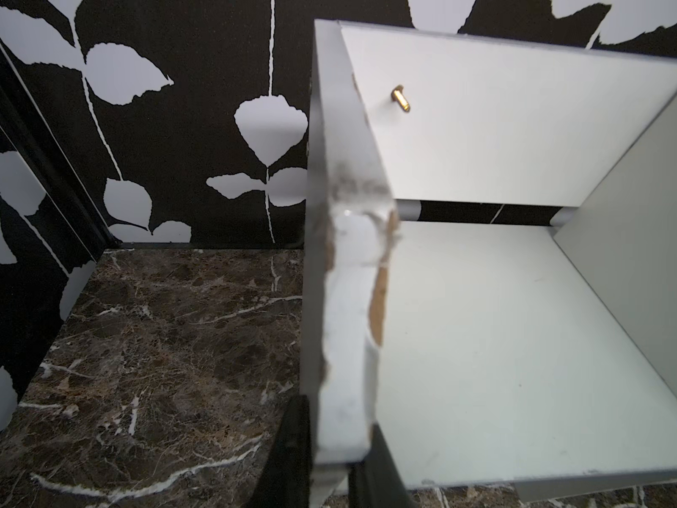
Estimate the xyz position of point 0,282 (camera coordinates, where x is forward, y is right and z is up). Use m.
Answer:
(0.334, -0.412, -0.032)

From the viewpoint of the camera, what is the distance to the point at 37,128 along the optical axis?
13.65 inches

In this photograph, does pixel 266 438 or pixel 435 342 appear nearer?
pixel 435 342

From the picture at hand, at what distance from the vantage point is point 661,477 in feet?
0.463

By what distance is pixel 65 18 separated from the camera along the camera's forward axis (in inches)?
11.23

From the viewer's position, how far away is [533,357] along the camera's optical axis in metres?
0.159

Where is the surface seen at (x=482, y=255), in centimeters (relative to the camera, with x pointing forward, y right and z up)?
(20.8, 10.3, 0.0)

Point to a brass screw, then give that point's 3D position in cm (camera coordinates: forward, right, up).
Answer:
[401, 100], at (13.7, 3.0, 7.0)

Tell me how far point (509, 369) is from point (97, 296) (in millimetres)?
523

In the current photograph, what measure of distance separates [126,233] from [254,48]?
0.378m

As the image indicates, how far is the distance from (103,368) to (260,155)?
1.100 feet

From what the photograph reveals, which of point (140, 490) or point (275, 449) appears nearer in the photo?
point (275, 449)

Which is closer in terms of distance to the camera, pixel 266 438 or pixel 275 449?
pixel 275 449

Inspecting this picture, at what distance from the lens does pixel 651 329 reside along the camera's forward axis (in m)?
0.162

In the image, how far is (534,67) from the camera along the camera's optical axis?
135 mm

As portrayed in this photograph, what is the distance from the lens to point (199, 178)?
0.435m

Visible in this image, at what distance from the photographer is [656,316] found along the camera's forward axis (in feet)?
0.527

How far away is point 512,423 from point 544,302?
0.084m
